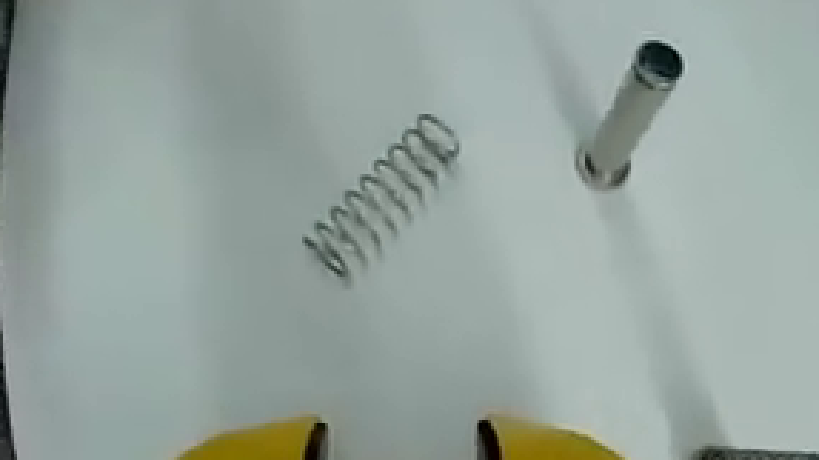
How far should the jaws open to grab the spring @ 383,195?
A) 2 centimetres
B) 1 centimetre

A

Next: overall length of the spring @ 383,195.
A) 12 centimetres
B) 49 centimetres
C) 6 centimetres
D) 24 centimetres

C

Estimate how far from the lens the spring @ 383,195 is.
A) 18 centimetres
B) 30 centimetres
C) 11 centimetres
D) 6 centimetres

A

